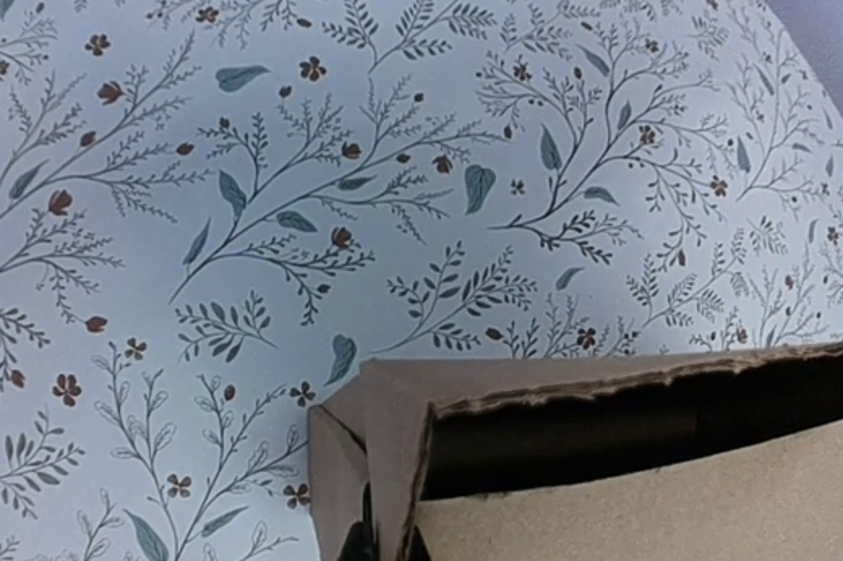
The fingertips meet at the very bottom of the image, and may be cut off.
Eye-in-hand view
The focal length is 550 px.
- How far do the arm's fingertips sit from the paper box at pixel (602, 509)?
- ~5 cm
